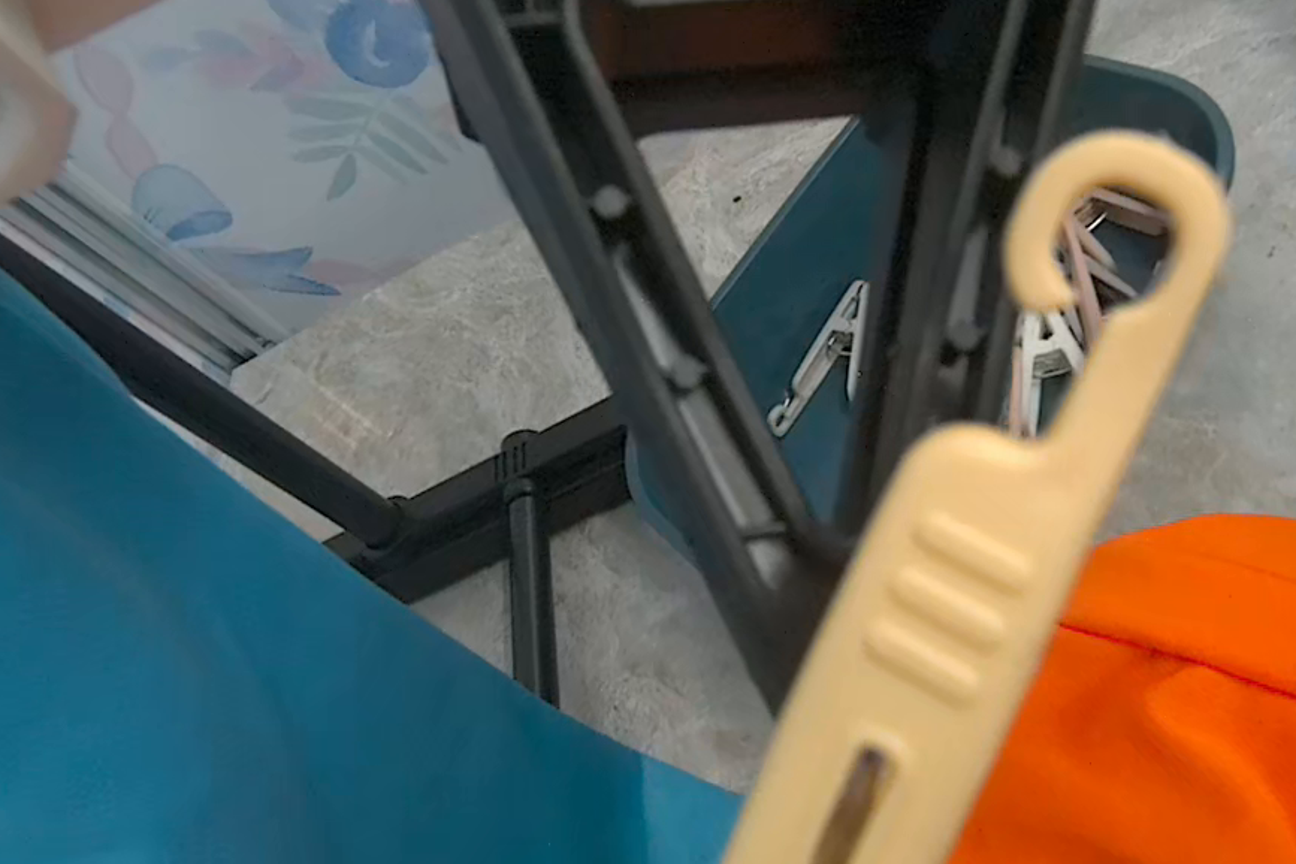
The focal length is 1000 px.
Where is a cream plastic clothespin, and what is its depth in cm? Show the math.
Position in the image: (940, 618)
Edges: (827, 616), (1019, 704)
Size in pixels = √((1019 − 827)² + (704 − 616)²) = 211 px
True size ≈ 1.4 cm
Depth = focal length × true size ÷ size in pixels = 1000 × 1.4 ÷ 211 = 6.6 cm
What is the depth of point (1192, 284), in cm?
6.5
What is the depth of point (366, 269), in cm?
76.6
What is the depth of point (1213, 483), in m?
0.363
